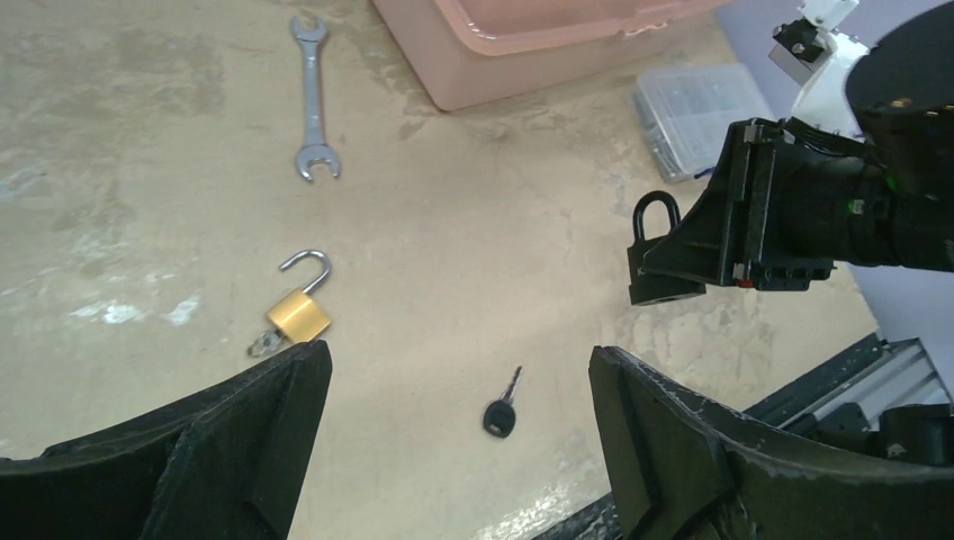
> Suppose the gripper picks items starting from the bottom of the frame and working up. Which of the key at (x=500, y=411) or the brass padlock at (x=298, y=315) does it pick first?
The key.
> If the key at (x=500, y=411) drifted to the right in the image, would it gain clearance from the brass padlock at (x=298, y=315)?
Yes.
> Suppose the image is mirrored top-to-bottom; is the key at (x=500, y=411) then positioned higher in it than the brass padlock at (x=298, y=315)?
Yes.
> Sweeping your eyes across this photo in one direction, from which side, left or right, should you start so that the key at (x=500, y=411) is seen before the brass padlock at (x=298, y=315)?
Right.
